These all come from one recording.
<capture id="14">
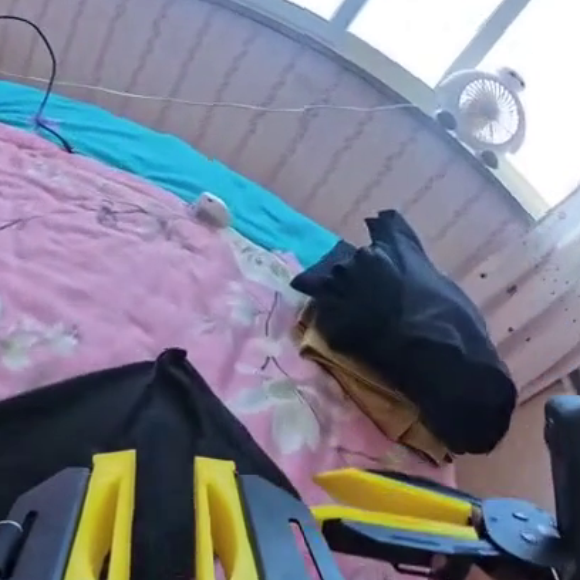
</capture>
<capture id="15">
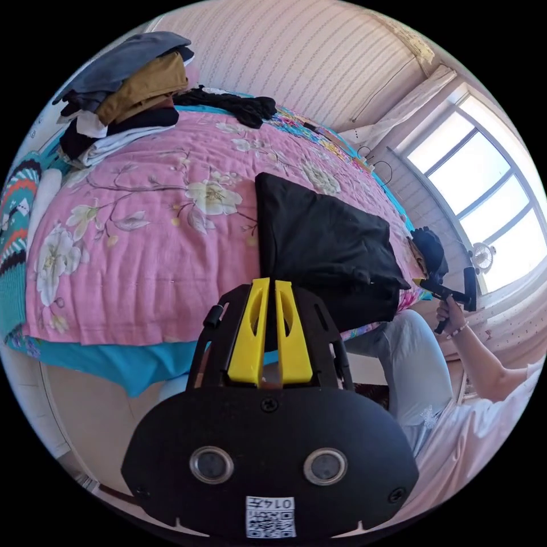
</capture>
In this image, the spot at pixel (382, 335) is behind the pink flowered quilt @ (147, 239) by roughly 29cm.
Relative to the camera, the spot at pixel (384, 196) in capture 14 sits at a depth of 143cm.
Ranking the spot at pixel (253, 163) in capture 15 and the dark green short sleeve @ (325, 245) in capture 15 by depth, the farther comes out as the spot at pixel (253, 163) in capture 15.
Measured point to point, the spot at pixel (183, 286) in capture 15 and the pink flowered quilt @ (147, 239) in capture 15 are 9cm apart.
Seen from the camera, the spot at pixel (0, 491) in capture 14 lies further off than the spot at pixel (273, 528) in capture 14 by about 10cm.
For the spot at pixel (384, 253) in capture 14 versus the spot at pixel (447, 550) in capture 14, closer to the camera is the spot at pixel (447, 550) in capture 14.
